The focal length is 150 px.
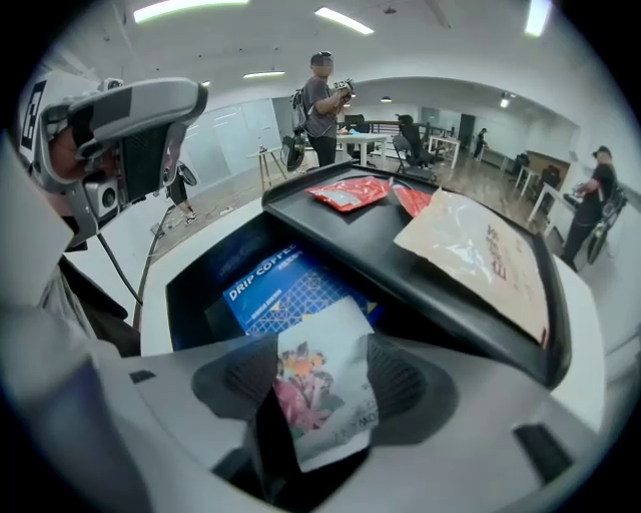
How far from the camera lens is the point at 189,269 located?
113 millimetres

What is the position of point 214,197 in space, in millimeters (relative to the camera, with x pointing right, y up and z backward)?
(-2542, 1471, -3015)

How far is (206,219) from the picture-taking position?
2.215m

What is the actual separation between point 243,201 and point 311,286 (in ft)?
9.449

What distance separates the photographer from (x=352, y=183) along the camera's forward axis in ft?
0.457

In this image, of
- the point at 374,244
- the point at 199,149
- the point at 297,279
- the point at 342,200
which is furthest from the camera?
the point at 199,149

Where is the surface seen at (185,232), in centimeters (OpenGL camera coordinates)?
(-231.7, 45.7, -204.9)

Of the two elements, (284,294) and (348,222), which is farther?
(284,294)

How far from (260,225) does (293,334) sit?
0.353ft

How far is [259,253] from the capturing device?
0.162 metres

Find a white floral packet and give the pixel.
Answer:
(321, 401)

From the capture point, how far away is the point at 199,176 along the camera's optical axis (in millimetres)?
3673

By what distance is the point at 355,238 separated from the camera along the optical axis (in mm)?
88

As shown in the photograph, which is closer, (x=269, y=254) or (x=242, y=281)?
(x=242, y=281)

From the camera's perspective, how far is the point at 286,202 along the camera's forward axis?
0.132m

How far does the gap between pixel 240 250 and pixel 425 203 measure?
172 millimetres

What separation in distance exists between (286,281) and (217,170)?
583.4cm

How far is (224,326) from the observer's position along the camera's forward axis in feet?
0.431
